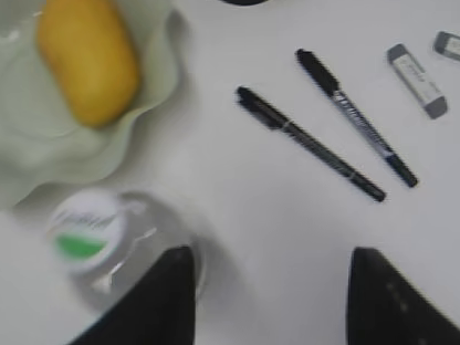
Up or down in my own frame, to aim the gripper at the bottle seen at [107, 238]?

down

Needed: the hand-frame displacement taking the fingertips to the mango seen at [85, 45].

12.6 cm left, 0.1 cm up, 28.1 cm forward

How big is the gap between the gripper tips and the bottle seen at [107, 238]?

roughly 11.6 cm

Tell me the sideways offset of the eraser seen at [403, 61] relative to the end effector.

10.7 cm right

